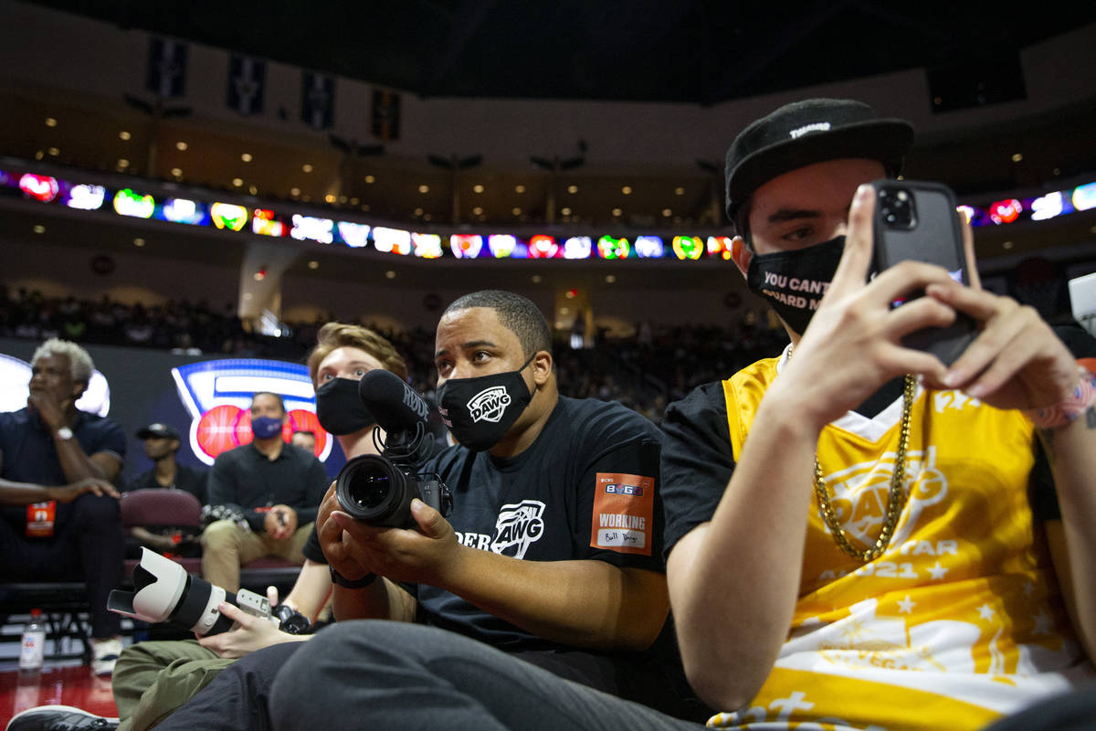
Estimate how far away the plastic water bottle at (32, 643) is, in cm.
365.8
